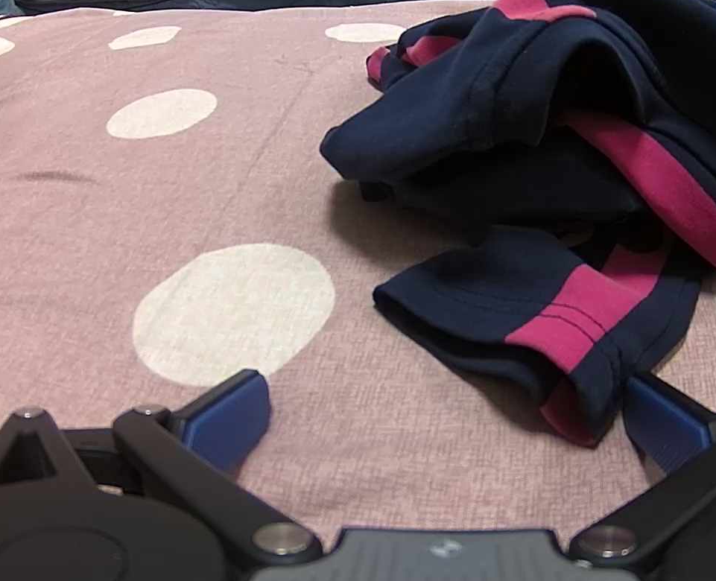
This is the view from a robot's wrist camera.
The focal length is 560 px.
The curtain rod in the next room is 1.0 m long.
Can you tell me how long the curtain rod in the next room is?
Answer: The curtain rod in the next room is 1.0 m long.
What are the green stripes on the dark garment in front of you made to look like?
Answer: The stripes on the dark garment are pink, not green.
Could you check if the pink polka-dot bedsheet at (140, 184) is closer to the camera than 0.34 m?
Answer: yep
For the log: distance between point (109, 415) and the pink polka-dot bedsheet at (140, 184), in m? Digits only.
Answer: 0.131
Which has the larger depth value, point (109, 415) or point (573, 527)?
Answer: point (109, 415)
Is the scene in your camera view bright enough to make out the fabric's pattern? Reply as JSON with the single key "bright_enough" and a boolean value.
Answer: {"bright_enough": true}
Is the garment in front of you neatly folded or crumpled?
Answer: Crumpled
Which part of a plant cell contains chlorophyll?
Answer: The chloroplasts
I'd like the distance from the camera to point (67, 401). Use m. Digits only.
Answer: 0.145
